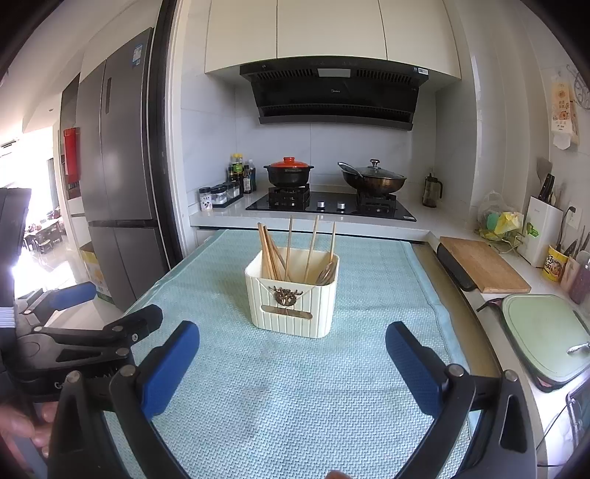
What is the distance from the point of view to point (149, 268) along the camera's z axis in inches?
42.59

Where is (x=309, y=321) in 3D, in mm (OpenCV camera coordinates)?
(31, 119, 394)

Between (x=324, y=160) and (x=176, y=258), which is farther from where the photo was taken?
(x=324, y=160)

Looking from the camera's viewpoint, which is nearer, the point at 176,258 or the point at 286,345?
the point at 286,345

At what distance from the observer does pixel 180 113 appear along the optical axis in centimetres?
74.5

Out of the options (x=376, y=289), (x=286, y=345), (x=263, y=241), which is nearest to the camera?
(x=286, y=345)

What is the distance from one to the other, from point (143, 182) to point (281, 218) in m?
0.68

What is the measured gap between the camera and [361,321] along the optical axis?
44.7 centimetres

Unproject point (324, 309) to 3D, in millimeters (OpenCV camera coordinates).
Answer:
(55, 92, 376)

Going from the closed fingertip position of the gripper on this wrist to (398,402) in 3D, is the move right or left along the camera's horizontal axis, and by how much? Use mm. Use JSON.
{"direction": "right", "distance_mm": 165}

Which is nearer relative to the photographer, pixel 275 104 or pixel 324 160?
pixel 275 104

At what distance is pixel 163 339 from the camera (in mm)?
394

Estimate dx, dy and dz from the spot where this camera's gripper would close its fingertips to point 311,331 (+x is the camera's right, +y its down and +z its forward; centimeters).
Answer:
(3.5, 10.5, 27.4)

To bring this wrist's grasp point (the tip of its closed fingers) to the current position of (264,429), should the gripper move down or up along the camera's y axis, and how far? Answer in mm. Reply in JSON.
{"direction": "down", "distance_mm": 207}

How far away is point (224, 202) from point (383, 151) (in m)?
0.95

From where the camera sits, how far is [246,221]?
2.966ft

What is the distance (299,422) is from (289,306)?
19.8 centimetres

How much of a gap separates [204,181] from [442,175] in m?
1.28

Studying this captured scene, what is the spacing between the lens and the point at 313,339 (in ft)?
1.36

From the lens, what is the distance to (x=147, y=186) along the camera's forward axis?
2.822 ft

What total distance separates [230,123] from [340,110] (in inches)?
25.99

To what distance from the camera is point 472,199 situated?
72.5cm

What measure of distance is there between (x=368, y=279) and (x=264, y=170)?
3.455 ft

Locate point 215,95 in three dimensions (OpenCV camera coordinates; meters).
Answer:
(-0.415, -0.867, 0.958)

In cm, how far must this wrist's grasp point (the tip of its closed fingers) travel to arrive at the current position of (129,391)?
9.6

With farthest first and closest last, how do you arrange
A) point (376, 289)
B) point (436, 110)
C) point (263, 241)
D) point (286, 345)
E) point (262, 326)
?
point (436, 110) → point (376, 289) → point (263, 241) → point (262, 326) → point (286, 345)

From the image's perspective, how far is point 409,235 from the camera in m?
0.78
